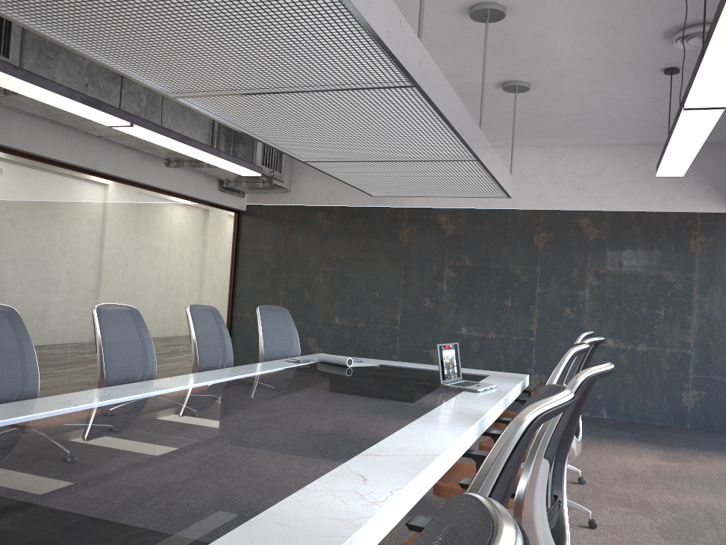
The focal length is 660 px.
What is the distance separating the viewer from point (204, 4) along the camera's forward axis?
233 centimetres

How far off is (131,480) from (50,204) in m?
5.40

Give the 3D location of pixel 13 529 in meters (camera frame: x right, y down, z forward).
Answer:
(-0.80, 0.58, 1.51)

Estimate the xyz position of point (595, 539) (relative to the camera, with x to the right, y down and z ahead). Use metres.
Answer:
(1.35, 1.54, 3.83)

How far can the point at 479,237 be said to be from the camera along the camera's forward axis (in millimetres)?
8690

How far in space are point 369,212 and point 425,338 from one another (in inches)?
75.3

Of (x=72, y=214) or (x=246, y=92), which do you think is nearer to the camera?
(x=246, y=92)

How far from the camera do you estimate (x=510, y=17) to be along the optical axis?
469 cm

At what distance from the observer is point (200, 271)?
908 cm

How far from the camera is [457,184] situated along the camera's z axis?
5.70 metres

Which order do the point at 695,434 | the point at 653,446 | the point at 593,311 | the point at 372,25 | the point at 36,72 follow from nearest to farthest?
the point at 372,25 < the point at 36,72 < the point at 653,446 < the point at 695,434 < the point at 593,311

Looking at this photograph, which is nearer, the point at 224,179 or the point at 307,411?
the point at 307,411

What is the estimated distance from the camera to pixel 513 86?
19.9ft

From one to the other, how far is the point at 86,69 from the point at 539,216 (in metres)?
5.51

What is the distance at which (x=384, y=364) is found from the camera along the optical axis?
18.2ft

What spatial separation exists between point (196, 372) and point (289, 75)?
211 cm

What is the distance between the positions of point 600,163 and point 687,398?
9.79ft

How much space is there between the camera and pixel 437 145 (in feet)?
14.1

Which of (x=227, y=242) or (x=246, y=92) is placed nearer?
(x=246, y=92)

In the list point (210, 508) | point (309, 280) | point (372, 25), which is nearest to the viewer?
point (210, 508)

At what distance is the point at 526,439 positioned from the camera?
3.94 ft

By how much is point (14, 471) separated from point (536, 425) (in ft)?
5.10

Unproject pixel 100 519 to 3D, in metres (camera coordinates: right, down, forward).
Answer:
(-0.63, 0.60, 1.60)
